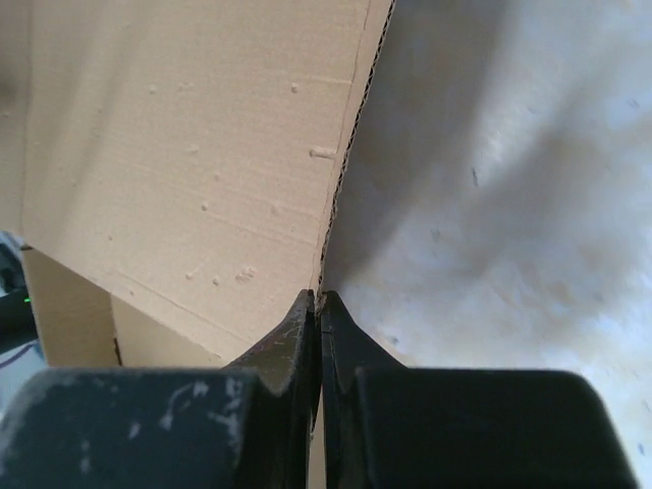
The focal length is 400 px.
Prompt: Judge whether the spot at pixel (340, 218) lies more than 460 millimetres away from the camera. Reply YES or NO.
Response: NO

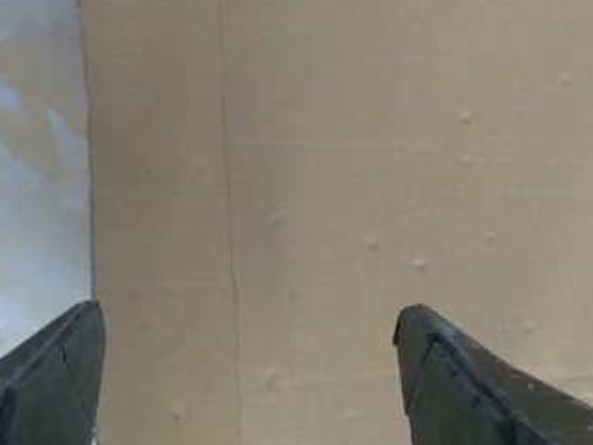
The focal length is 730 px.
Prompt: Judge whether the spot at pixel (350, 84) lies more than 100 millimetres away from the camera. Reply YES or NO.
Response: YES

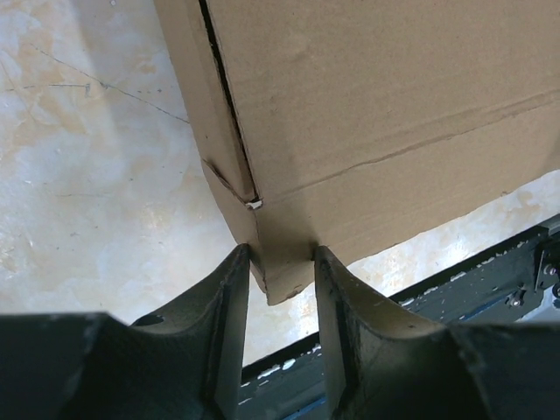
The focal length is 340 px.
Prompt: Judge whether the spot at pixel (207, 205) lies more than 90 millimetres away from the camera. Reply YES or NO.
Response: YES

